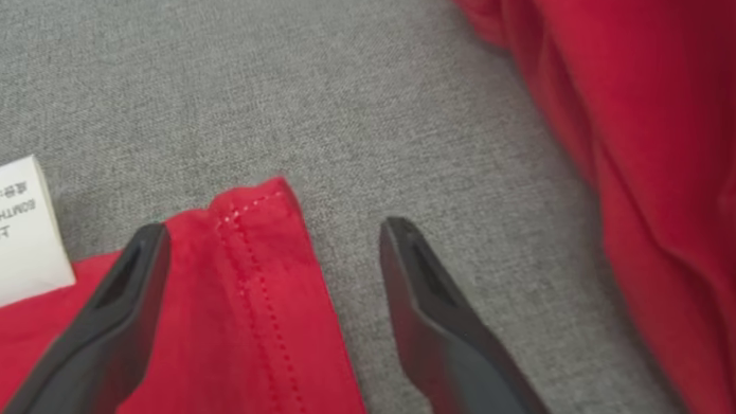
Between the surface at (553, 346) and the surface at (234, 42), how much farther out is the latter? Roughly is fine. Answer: Around 4 centimeters
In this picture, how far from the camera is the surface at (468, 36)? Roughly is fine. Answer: Around 16 centimeters
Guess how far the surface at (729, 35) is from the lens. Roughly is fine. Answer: Around 9 centimeters
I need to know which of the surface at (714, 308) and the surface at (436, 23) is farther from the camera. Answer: The surface at (436, 23)
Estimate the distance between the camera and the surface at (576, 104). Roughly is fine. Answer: Around 12 centimeters
